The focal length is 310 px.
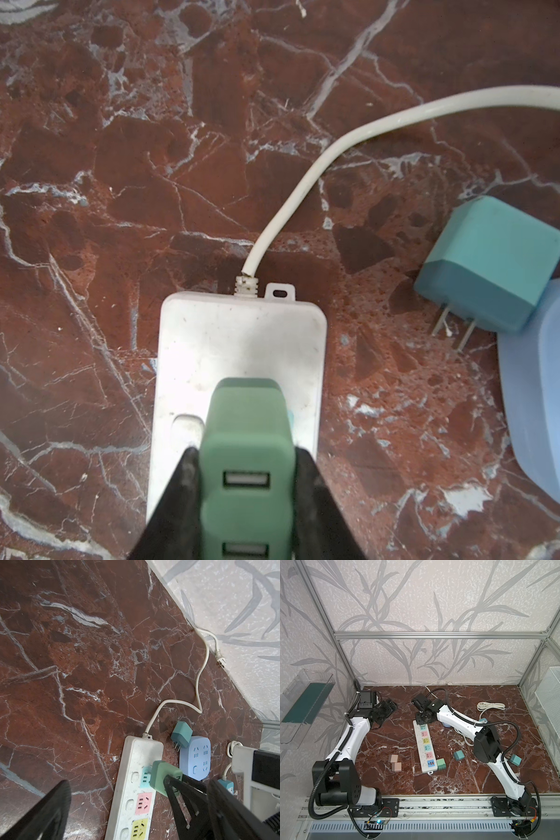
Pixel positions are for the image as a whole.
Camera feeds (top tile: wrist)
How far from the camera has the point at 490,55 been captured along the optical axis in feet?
0.574

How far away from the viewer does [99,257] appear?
17.6 cm

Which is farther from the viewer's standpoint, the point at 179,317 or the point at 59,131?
the point at 59,131

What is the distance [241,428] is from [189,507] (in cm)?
2.0

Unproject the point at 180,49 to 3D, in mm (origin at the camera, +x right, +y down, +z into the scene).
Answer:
(-58, -124, 177)

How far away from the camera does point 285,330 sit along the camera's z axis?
14.4 cm

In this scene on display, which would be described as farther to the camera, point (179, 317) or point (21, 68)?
point (21, 68)

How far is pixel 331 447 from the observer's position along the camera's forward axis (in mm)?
173

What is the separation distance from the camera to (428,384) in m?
0.173

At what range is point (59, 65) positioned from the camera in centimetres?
17.8

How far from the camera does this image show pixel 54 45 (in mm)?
178

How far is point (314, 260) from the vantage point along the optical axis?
17.5 cm

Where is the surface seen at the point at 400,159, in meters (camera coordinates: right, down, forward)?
(0.062, -0.059, 0.175)

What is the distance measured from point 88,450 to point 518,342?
23.0cm

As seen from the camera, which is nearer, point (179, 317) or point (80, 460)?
point (179, 317)

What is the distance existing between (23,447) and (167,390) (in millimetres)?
119

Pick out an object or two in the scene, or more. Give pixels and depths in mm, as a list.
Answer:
- green plug (247,435): 79 mm
- teal plug (488,267): 147 mm
